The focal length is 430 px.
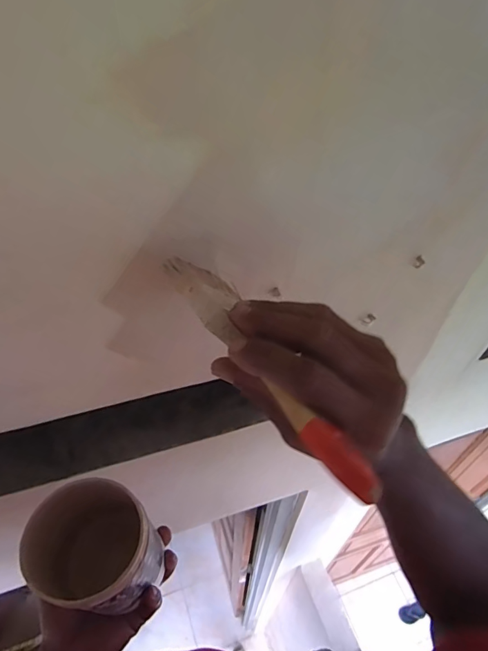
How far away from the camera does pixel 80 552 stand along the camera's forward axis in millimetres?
459

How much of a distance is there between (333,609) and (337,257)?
4.202ft

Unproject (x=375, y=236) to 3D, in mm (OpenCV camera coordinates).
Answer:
(119, -78, 389)

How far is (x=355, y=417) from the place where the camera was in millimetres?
215

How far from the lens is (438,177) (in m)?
0.37

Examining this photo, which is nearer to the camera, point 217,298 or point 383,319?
point 217,298

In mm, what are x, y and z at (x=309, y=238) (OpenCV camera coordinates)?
(56, -71, 364)

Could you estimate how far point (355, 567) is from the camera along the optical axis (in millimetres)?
2326

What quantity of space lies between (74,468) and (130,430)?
8.1cm

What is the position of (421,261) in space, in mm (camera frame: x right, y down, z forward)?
(176, -61, 421)

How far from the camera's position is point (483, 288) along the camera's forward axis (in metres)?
0.50

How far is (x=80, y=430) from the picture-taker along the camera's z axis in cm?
54.7

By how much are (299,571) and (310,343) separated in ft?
4.54

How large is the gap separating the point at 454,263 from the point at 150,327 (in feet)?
1.04

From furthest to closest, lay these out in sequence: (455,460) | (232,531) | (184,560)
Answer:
1. (184,560)
2. (232,531)
3. (455,460)

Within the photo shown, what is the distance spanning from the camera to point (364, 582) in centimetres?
229.0

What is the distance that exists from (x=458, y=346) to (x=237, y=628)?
8.024 ft

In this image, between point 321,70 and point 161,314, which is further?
point 161,314

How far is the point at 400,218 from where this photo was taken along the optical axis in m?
0.38

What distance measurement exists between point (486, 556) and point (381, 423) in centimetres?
20.6

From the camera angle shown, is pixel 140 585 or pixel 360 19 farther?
pixel 140 585

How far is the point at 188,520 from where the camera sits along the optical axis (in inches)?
29.61

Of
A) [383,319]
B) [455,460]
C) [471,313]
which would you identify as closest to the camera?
[383,319]
